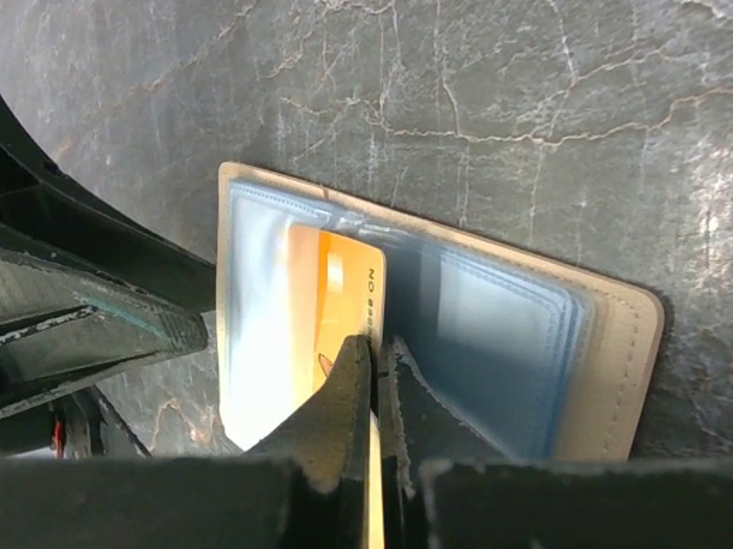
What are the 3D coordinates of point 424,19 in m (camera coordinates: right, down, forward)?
(0.014, -0.059, 0.141)

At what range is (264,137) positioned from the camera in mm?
205

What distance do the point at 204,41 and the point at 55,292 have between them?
10.8cm

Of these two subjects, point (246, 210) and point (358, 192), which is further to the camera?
point (246, 210)

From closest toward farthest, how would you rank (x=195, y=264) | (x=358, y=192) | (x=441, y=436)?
(x=441, y=436)
(x=358, y=192)
(x=195, y=264)

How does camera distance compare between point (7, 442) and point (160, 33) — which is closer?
point (160, 33)

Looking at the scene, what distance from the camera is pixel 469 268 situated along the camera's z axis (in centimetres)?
13.5

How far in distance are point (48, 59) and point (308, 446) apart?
43.6 centimetres

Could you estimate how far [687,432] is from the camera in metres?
0.103

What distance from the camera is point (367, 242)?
16.2 centimetres

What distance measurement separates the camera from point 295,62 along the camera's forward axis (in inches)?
7.28

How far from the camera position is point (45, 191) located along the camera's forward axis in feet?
0.727

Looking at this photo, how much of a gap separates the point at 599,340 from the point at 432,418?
0.130 ft

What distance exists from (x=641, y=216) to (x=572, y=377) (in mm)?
33

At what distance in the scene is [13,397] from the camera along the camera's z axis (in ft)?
0.655

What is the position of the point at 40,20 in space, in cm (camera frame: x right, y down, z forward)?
(-22.7, -17.7, 43.0)

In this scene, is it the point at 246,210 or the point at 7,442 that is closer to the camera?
the point at 246,210

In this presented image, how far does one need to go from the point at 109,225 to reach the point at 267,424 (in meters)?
0.093

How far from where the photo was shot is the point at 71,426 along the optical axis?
0.461m

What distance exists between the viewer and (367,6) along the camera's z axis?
0.156m

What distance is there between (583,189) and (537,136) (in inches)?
0.59

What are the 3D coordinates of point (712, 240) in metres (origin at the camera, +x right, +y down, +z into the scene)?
(0.056, -0.005, 0.097)

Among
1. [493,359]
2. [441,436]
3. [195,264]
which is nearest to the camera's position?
[441,436]
